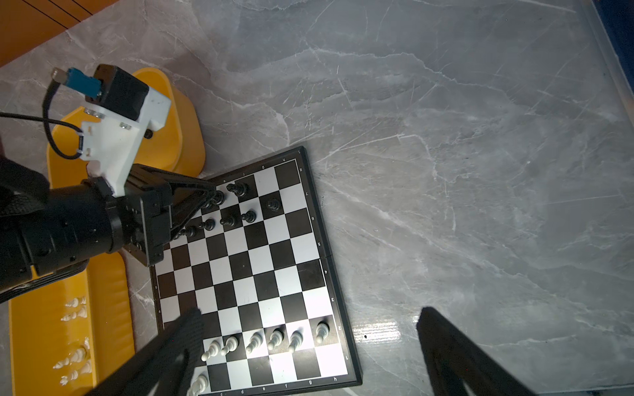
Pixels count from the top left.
point (192, 175) distance from lens - 337 millimetres
Distance (point (251, 70), point (392, 64)) - 213 millimetres
far object point (395, 329) vs point (351, 13) - Point (351, 13)
